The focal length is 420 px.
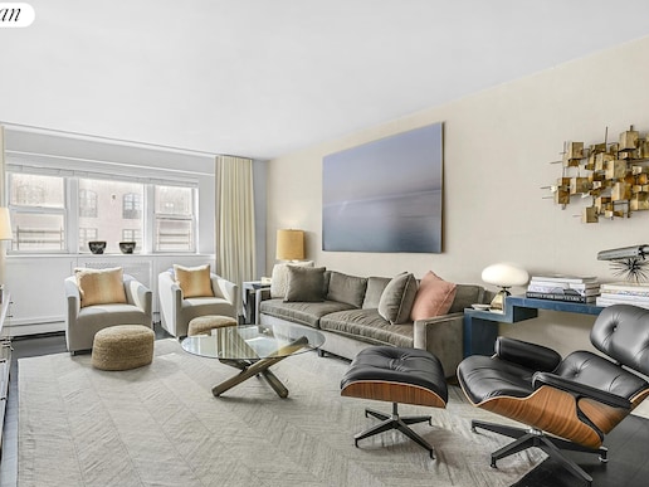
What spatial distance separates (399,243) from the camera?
446 centimetres

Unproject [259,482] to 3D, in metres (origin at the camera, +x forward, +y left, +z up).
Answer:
(1.95, 0.31, -1.12)

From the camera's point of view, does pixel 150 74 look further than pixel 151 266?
No

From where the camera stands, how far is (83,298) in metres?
4.26

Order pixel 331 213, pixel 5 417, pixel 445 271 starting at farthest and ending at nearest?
1. pixel 331 213
2. pixel 445 271
3. pixel 5 417

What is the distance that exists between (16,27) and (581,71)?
3770mm

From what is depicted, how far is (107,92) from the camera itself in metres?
3.58

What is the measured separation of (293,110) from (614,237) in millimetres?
2885

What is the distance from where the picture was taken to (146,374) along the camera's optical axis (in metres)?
3.41

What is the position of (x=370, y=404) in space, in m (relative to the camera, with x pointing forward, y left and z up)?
(2.94, -0.31, -1.12)

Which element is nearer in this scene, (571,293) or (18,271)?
(571,293)

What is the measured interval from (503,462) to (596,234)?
1.76m

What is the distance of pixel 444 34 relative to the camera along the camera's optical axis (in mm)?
2747

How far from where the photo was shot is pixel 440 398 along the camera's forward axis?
7.16ft

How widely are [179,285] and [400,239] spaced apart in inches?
99.0

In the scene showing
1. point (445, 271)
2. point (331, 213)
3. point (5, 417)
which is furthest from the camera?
point (331, 213)

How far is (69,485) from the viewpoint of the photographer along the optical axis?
188 centimetres

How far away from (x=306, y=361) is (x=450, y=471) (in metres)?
2.01

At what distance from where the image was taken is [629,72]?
9.59 feet

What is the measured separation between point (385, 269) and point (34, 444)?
344cm

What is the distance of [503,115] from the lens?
3.61m

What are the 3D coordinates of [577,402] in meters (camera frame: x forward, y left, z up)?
(1.93, -1.12, -0.70)

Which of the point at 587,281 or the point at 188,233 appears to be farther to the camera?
the point at 188,233
